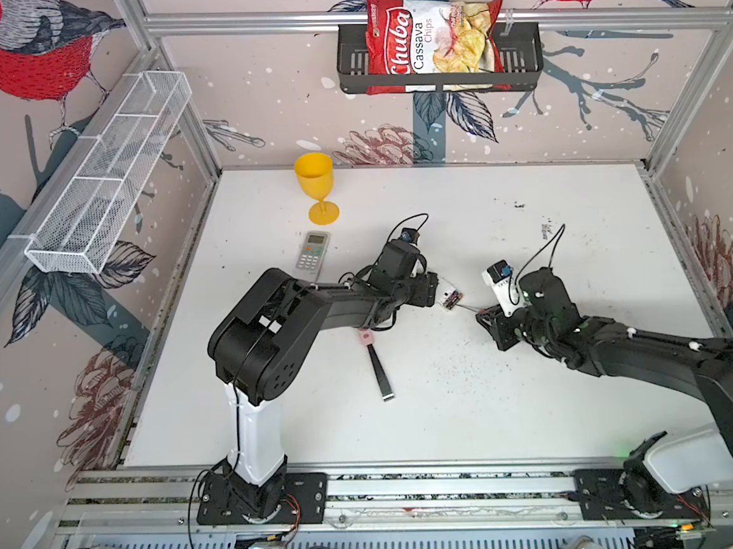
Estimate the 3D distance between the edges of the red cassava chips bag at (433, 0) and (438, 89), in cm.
16.3
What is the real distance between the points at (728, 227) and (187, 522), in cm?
116.7
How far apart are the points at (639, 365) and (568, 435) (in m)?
0.320
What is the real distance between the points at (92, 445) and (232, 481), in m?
0.352
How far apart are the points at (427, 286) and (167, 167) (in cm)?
67.3
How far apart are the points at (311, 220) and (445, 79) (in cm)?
47.4
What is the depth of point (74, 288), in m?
0.780
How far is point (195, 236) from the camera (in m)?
1.156
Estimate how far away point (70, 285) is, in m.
0.770
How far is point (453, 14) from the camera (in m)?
0.869
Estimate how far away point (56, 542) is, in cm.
71.9
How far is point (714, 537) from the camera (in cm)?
70.4
